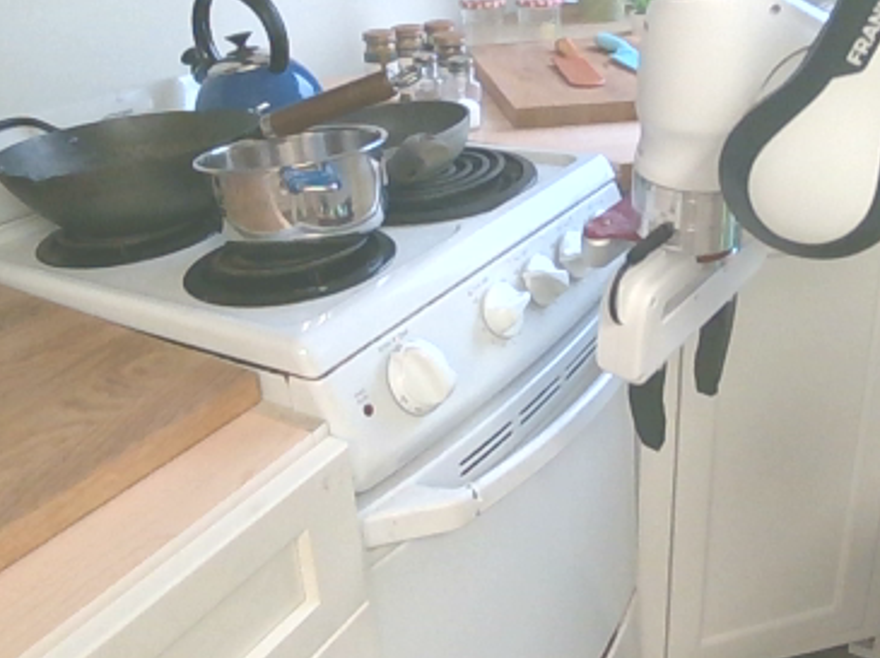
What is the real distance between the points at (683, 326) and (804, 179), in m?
0.203
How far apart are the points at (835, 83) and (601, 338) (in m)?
0.240
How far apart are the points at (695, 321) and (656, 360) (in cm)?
5.4
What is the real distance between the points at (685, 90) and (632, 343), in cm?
16.7
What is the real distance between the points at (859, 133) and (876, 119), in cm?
1.0
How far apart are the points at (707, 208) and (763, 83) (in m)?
0.088
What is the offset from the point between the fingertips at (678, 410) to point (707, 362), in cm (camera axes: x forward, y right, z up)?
1.2, 2.6, 3.7
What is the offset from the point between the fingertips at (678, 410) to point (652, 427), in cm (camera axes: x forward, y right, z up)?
-4.7, -2.9, -0.5
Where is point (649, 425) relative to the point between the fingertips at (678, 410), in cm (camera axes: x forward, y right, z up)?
-4.7, -3.1, -0.3
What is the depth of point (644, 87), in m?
0.613
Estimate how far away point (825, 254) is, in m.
0.514
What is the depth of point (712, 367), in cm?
77.2
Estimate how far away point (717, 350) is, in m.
0.762
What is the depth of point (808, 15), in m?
0.571
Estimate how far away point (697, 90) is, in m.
0.584
